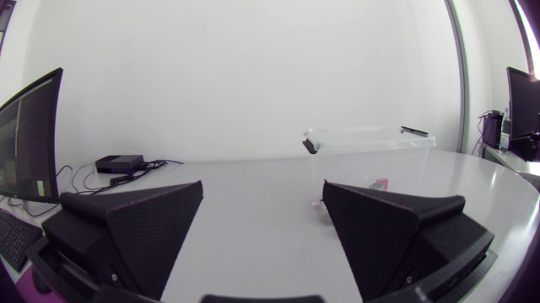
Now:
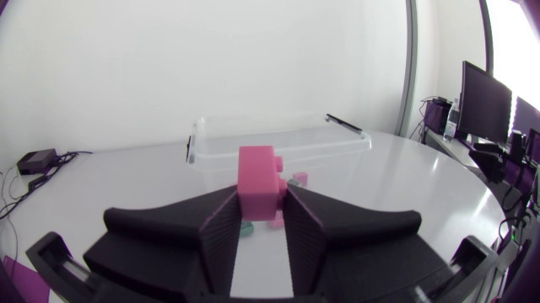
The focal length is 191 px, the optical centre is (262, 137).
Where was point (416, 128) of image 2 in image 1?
[475, 146]
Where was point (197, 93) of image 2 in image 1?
[288, 116]
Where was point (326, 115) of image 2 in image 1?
[401, 127]
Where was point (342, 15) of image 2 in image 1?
[401, 43]
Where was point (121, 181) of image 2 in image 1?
[220, 185]
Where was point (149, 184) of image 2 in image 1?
[250, 188]
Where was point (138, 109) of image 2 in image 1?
[234, 128]
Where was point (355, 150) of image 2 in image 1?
[425, 145]
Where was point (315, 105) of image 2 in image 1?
[387, 128]
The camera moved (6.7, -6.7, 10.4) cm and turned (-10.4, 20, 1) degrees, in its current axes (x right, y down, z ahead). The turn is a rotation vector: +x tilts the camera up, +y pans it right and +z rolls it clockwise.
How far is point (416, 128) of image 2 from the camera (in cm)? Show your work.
Match in image 1: (475, 146)
Lens distortion: too large to triangulate
Depth ≈ 124.0 cm
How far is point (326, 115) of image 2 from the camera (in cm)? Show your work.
Match in image 1: (401, 127)
Lens distortion: too large to triangulate
Depth ≈ 40.6 cm
